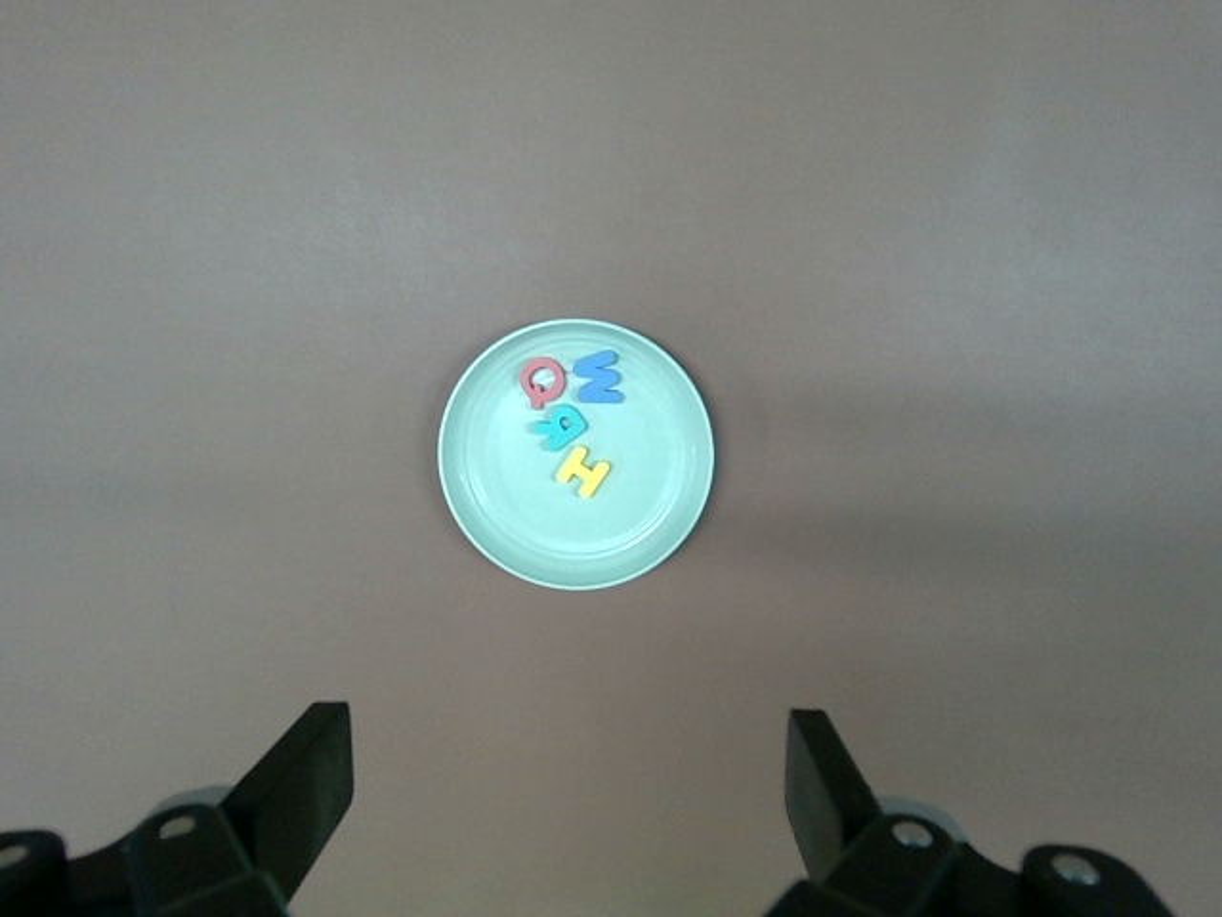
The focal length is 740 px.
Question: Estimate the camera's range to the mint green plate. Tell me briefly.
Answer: From the viewpoint of this photo, the mint green plate is 57.1 cm away.

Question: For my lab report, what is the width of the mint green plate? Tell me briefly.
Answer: For the mint green plate, the width is 20.1 cm.

